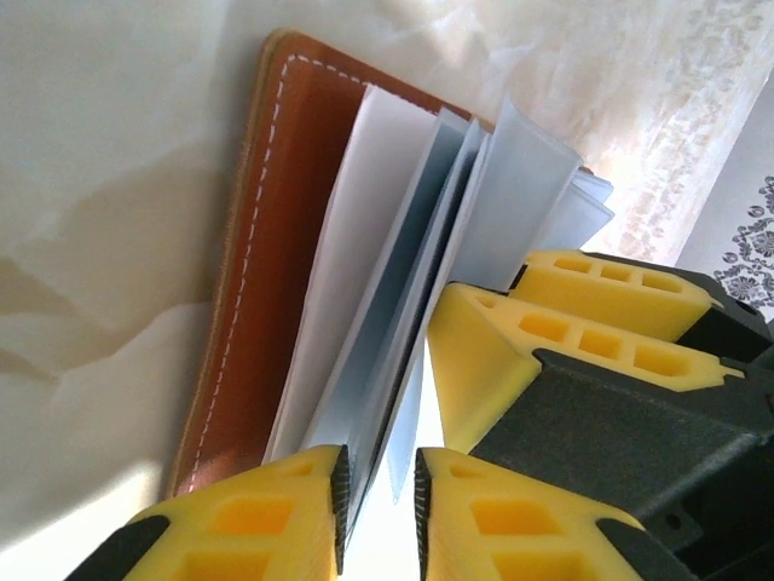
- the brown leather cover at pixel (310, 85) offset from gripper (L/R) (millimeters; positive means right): -11
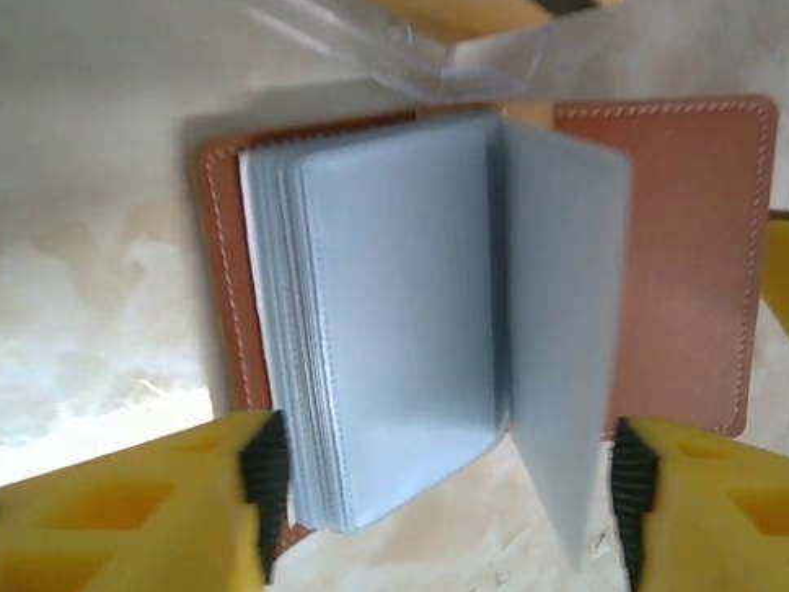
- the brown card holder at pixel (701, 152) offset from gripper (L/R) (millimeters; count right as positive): 66
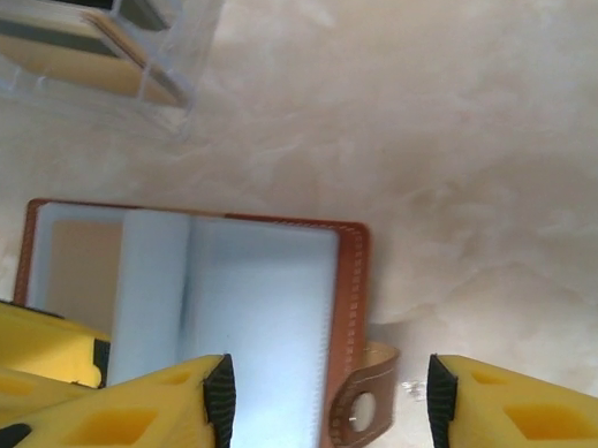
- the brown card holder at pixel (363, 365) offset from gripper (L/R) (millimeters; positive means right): 11
